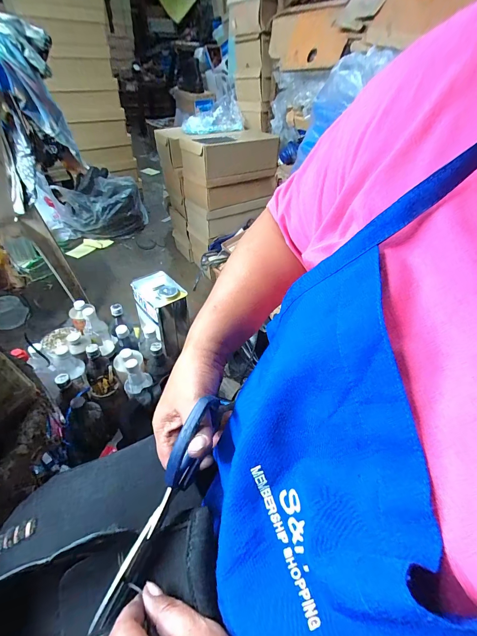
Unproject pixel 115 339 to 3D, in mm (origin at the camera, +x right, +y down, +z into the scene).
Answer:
(-364, 63, 918)

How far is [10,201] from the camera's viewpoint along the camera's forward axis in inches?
31.49

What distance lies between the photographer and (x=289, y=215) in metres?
0.317

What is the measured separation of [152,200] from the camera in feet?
6.747

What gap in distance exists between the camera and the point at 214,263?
3.695 ft

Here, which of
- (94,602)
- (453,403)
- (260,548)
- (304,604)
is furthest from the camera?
(94,602)

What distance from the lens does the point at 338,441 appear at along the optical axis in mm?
167

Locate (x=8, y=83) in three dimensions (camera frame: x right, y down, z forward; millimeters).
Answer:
(-467, -476, 630)

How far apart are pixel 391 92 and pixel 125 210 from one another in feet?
5.044

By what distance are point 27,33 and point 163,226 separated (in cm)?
102.6

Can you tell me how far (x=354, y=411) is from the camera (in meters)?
0.161

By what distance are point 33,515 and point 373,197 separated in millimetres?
383

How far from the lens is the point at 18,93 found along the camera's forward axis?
25.63 inches

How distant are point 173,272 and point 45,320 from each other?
0.518m

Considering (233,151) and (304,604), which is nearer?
(304,604)

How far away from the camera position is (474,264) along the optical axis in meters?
0.146

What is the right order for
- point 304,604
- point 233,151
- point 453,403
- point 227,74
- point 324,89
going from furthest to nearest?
point 227,74 > point 233,151 > point 324,89 > point 304,604 > point 453,403

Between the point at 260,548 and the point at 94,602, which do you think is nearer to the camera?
the point at 260,548

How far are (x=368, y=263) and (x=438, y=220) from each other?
3.8 centimetres

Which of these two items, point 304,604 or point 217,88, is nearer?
point 304,604

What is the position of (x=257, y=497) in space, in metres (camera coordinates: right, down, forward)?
(0.012, 0.112, 0.194)

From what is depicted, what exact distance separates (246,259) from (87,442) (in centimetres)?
61.6

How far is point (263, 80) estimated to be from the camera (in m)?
1.123
